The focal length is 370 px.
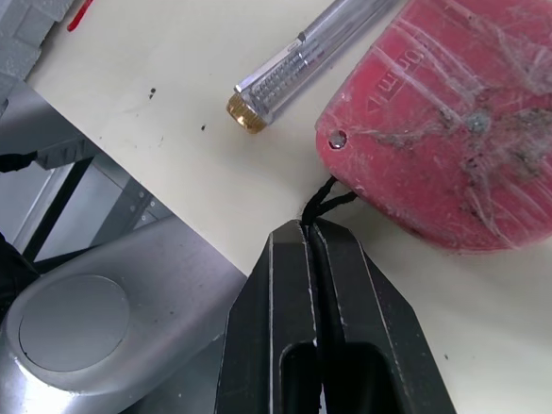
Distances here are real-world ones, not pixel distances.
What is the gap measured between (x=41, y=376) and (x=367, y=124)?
0.209 m

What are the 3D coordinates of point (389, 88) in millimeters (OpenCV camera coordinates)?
(25, -26, 81)

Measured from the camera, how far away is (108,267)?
22.3cm

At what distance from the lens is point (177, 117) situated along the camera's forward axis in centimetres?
11.9

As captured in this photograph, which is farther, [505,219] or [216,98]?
[216,98]

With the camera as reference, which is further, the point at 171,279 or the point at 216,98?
the point at 171,279

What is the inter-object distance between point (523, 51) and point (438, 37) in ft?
0.054

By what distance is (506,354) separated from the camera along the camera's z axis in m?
0.085

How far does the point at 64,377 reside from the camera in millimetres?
193

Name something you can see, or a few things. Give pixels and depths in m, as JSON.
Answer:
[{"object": "tape measure", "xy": [459, 125], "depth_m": 0.076}]

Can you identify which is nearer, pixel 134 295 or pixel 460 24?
pixel 460 24

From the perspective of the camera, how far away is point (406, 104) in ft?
0.260

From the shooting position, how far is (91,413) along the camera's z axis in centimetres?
20.6

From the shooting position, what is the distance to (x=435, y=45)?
3.12 inches

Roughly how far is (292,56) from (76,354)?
0.191m

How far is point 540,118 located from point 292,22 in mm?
71

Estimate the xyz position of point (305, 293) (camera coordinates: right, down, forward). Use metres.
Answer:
(0.005, 0.015, 0.064)

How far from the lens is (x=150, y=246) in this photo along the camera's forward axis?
0.777ft
